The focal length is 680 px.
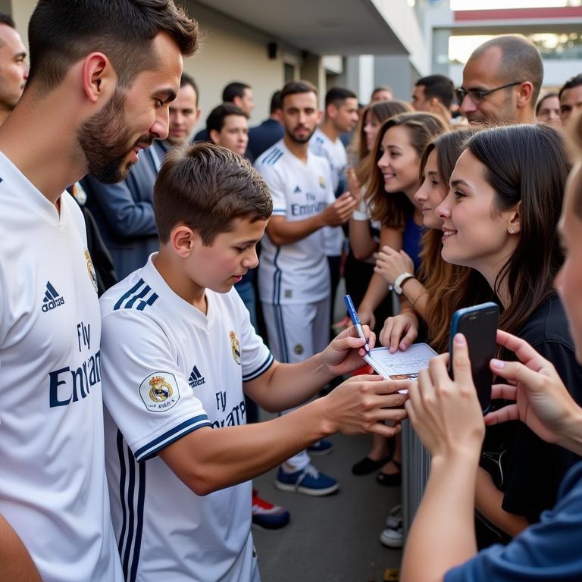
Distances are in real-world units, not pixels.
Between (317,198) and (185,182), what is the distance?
3305mm

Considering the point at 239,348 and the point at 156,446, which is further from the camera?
the point at 239,348

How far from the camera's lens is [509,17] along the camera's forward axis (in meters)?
37.8

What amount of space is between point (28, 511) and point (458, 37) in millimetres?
41230

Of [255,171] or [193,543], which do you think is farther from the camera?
[255,171]

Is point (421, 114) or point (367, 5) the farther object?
point (367, 5)

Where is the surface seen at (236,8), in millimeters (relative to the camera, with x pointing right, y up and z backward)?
(-854, 4357, -10562)

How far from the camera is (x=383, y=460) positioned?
16.1ft

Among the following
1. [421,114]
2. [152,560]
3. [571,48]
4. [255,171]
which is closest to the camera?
[152,560]

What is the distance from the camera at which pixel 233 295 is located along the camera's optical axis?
2347 mm

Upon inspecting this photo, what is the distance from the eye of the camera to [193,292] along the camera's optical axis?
2.04 metres

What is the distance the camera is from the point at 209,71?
34.0ft

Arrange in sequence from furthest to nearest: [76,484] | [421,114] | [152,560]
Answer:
[421,114] > [152,560] > [76,484]

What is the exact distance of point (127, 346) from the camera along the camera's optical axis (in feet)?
5.82

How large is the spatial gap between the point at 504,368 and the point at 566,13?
40.5 meters

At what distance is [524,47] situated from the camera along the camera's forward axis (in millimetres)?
4259

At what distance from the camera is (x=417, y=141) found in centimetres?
402

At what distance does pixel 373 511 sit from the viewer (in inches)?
168

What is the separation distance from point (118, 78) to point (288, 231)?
3374mm

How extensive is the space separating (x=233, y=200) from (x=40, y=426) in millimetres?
936

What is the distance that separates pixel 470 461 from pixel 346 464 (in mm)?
3938

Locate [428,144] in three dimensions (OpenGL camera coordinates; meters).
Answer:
(0.61, 0.65, -3.07)

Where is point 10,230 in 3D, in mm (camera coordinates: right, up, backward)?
(-561, 121, -1335)
